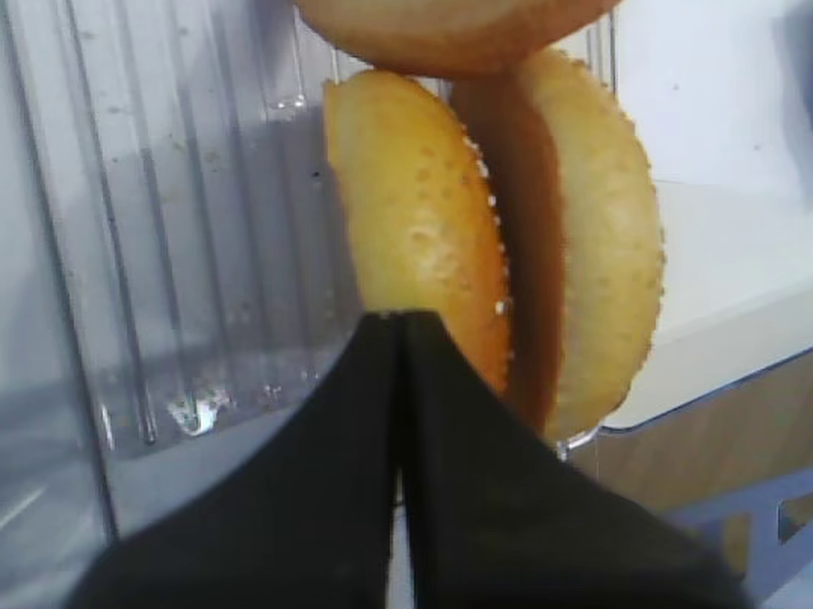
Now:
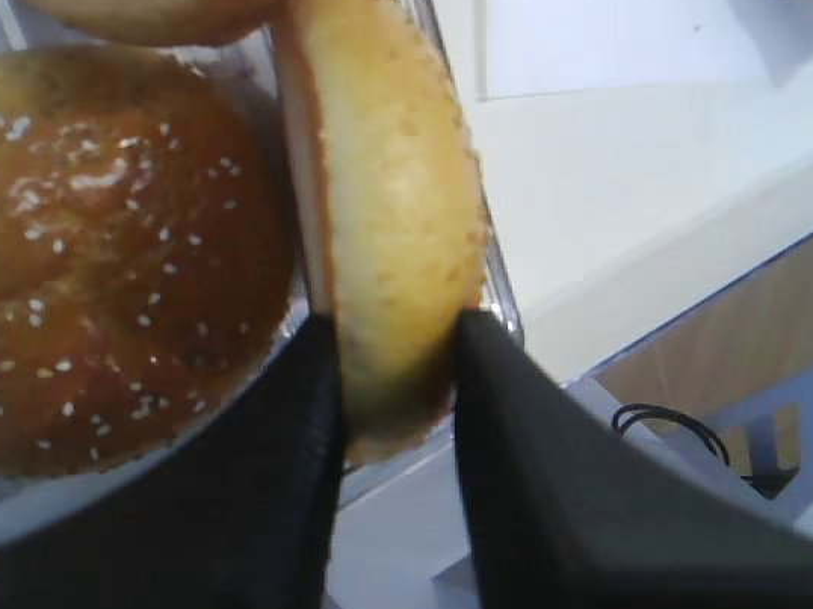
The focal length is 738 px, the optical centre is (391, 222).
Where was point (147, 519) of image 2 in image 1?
on the gripper
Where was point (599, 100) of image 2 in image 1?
[675, 192]
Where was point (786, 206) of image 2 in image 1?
[804, 314]
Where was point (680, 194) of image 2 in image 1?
[724, 286]
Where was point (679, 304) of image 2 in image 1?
[709, 382]
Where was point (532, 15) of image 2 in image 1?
[638, 112]
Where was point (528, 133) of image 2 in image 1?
hidden
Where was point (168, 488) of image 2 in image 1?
on the gripper
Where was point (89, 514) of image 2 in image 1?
on the gripper
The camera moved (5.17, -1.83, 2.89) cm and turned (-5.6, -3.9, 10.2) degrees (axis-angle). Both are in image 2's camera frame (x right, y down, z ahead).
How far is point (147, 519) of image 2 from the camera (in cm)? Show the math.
In image 1: it moves with the camera, so can't triangulate
Depth ≈ 6.2 cm
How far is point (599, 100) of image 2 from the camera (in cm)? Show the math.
In image 1: (675, 192)
Lens distortion: small
Corrected for the turn = (675, 192) rotated by (5.6, 3.9, -10.2) degrees = (721, 61)
Parallax in x = 721 - 599 = 122 px
Pixels from centre = 721 - 391 = 330 px
Depth = (focal length * move right - pixels from centre * move ahead) / parallax = (738 * 5.17 - 330 * 2.89) / 122 = (3815.46 - 953.7) / 122 = 2861.76 / 122 = 23.5 cm
